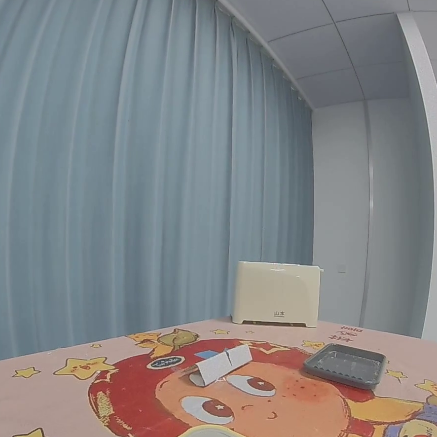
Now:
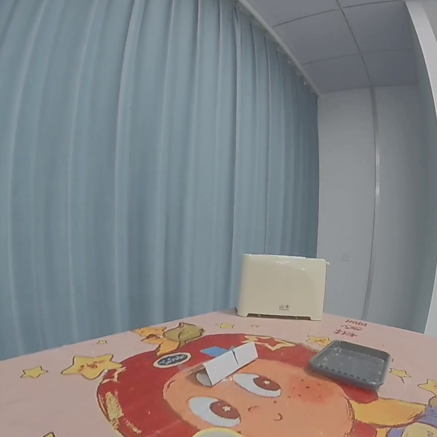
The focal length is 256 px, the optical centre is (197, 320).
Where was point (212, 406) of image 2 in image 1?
[205, 405]
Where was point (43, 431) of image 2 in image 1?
[31, 426]
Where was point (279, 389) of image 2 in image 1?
[274, 389]
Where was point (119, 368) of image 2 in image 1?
[112, 369]
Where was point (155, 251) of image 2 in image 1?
[151, 261]
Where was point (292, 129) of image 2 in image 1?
[287, 143]
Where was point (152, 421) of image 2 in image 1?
[143, 419]
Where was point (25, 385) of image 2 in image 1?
[17, 384]
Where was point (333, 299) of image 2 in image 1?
[328, 308]
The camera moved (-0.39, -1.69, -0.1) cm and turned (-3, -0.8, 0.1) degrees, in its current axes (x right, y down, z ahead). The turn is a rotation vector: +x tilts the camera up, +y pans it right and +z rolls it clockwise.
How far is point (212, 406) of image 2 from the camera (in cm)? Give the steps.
Same point in image 1: (205, 405)
Lens distortion: small
With the camera's turn undone = (205, 405) rotated by (3, 0.8, -0.1) degrees = (209, 390)
Shift in y = 390 - 406 = -16 px
Pixels from centre = 390 - 320 = 70 px
Depth = (focal length * move down - pixels from centre * move ahead) / shift = (256 * (-1.69) - 70 * (-0.1)) / (-16) = (-432.64 - (-7)) / (-16) = -425.64 / (-16) = 26.6 cm
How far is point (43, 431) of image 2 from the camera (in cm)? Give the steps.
Same point in image 1: (31, 426)
Lens distortion: too large to triangulate
Estimated depth: about 20.4 cm
